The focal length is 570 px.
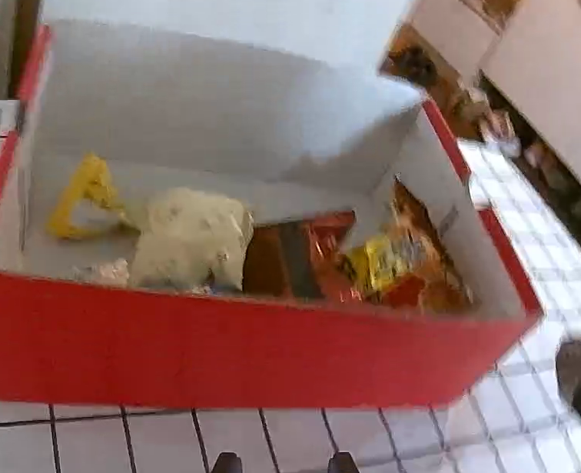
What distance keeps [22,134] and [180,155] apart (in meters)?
0.170

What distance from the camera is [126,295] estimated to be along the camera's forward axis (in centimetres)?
20.6

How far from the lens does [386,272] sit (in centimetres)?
33.5

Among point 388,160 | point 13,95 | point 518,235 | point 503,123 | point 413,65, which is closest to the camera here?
point 388,160

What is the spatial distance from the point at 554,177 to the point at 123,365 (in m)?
2.456

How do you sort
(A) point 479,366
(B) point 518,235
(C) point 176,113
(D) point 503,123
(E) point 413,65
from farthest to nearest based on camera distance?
(E) point 413,65 → (D) point 503,123 → (B) point 518,235 → (C) point 176,113 → (A) point 479,366

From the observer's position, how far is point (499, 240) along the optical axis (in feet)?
1.058

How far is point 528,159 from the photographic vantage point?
245.4 cm

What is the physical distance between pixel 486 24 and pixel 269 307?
106.31 inches

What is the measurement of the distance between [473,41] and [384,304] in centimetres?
261.6

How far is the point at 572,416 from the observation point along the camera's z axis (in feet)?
1.273

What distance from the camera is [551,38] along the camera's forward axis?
2.184 metres

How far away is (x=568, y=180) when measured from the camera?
2.276m

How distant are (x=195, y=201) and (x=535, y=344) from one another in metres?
0.291

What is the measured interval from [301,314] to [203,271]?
0.348 ft

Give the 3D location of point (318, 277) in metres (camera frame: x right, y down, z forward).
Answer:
(0.015, 0.022, 0.317)

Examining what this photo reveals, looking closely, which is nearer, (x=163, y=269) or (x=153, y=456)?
(x=153, y=456)

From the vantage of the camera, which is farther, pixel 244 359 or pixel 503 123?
pixel 503 123

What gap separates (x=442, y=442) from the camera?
0.332 metres

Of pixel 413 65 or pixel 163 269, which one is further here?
pixel 413 65

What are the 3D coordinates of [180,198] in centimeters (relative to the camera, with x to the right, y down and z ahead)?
(-6.5, -2.3, 33.8)

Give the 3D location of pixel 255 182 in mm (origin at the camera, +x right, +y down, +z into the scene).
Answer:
(-27, -42, 446)

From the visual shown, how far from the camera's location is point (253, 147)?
1.407ft
